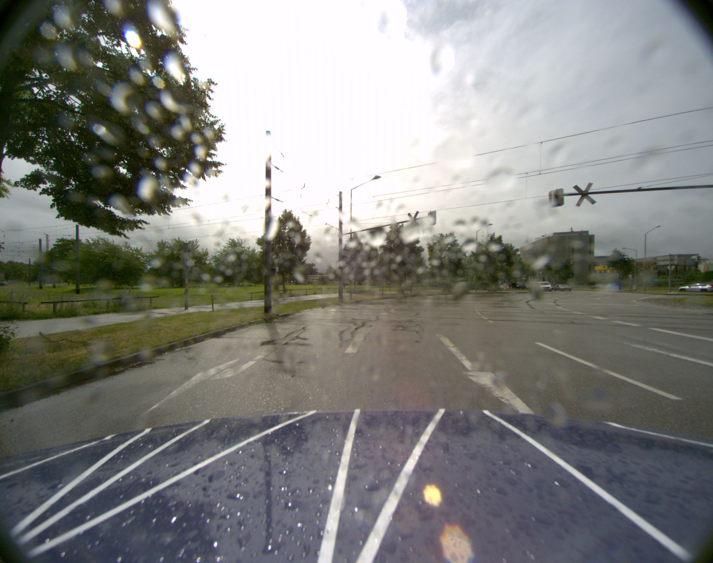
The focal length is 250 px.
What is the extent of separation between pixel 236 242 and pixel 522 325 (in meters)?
52.4

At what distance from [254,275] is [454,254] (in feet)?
123

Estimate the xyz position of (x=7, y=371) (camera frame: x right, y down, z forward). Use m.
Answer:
(-6.12, 1.53, 4.37)

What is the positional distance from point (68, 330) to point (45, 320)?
10.4 feet

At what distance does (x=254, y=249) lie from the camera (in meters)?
51.9

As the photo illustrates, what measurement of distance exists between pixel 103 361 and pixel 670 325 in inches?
659

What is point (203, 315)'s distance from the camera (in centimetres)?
1219

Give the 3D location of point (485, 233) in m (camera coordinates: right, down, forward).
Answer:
(21.27, -8.48, 41.87)

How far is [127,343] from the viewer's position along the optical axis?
6.65 metres

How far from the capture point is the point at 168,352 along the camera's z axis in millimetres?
5849

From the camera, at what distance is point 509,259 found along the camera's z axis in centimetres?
4107

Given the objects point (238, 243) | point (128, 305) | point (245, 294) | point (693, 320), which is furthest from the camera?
point (238, 243)

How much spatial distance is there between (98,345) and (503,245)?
45.2 m

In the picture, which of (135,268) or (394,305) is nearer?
(394,305)

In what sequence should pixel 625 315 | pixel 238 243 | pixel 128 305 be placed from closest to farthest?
1. pixel 625 315
2. pixel 128 305
3. pixel 238 243

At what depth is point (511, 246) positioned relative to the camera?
4104cm

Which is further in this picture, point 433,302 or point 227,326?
point 433,302

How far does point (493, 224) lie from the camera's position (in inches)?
1424

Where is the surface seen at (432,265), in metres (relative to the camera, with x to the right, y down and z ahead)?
(11.05, -2.79, 37.37)

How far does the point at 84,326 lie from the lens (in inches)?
374

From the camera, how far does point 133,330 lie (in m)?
8.44

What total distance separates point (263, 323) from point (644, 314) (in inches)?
676

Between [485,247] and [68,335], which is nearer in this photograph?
[68,335]
